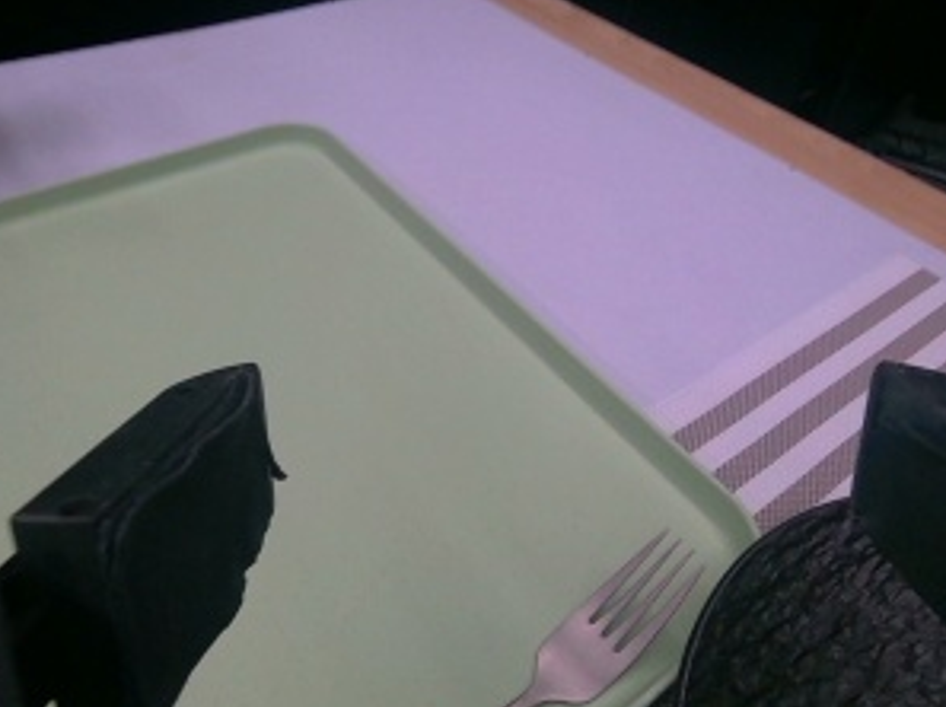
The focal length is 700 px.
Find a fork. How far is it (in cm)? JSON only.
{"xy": [597, 644], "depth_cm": 22.5}
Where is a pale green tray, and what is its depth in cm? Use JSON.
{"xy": [482, 485], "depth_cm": 26.6}
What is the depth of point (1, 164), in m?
0.413
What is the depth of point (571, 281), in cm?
35.9
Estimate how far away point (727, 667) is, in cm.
20.4
